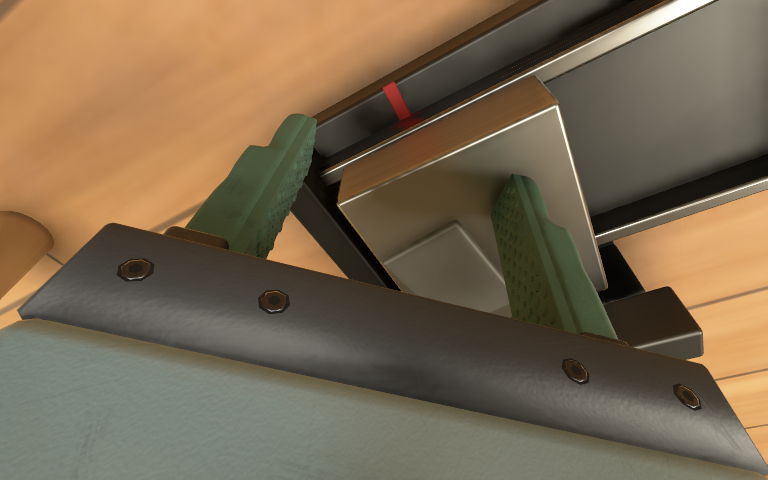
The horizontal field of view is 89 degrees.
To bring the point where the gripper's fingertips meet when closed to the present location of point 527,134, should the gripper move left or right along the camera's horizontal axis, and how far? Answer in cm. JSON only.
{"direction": "right", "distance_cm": 4.1}

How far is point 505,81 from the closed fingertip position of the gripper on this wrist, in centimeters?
5.3

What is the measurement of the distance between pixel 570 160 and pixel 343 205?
0.288ft

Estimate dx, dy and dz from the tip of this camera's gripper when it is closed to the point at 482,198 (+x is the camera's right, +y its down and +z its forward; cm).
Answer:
(2.9, 1.1, 0.6)

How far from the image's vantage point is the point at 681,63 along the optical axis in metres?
0.165

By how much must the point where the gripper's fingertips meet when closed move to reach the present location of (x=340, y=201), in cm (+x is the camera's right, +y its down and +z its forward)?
(-2.7, 1.2, 0.9)

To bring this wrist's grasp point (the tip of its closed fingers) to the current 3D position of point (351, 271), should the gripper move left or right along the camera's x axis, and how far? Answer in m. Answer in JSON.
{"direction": "left", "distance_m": 0.027}

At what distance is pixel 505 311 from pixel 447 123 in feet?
0.328

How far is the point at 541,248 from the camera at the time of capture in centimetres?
11.4

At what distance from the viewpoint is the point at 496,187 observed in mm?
152

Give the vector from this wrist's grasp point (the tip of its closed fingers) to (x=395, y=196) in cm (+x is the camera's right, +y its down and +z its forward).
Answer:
(-0.5, 1.0, 0.6)

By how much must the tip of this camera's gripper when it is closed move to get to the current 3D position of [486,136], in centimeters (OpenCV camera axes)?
(2.7, -1.0, -1.1)

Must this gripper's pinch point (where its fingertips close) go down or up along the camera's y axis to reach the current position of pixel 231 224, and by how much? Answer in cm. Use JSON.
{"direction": "down", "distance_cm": 2.4}

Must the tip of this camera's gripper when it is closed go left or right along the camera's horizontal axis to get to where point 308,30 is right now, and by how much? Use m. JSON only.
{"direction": "left", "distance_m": 0.044}

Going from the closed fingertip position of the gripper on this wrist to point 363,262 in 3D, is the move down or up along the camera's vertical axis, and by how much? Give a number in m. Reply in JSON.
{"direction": "down", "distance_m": 0.039}

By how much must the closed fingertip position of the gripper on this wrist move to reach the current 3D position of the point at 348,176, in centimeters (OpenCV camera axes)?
(-2.5, -0.1, 2.2)

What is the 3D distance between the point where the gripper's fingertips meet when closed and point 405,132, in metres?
0.029

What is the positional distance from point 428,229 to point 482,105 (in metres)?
0.054

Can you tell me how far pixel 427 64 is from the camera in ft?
0.551

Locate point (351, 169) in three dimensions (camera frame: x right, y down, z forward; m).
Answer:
(-0.015, -0.032, 0.175)
